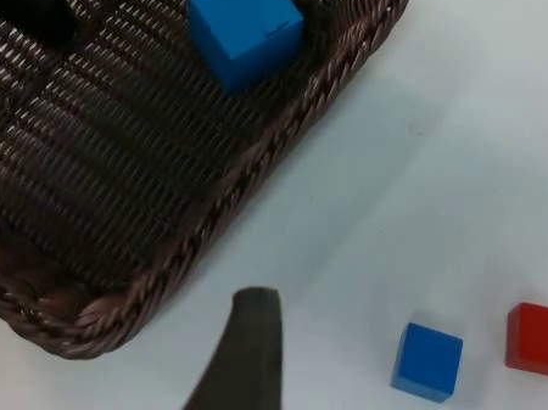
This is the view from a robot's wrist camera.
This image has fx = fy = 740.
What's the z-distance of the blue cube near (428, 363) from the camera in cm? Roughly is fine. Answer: 38
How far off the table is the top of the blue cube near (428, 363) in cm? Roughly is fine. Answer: 3
